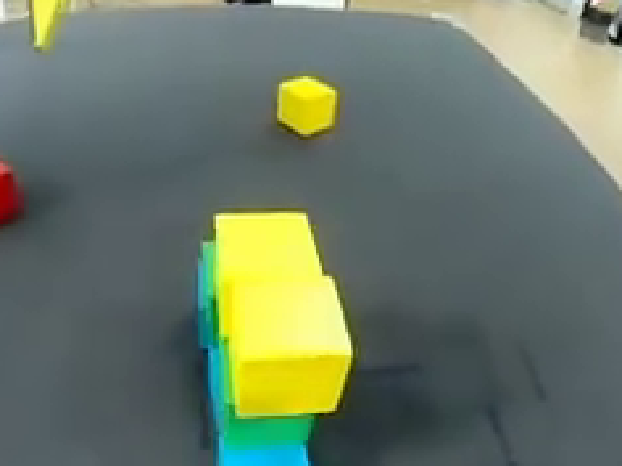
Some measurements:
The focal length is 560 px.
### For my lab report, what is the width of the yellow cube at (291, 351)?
0.032 m.

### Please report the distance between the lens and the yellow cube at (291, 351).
0.144 m.

